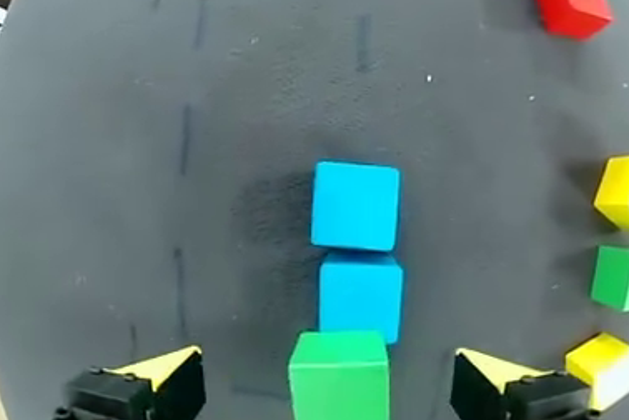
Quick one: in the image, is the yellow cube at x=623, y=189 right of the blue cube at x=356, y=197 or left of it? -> right
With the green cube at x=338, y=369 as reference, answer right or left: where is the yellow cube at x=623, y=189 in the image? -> right
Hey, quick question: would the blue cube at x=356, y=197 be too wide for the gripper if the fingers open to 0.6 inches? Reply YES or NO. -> YES
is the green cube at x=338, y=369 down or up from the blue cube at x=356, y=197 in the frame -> down
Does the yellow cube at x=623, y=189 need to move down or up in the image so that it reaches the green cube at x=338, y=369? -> down
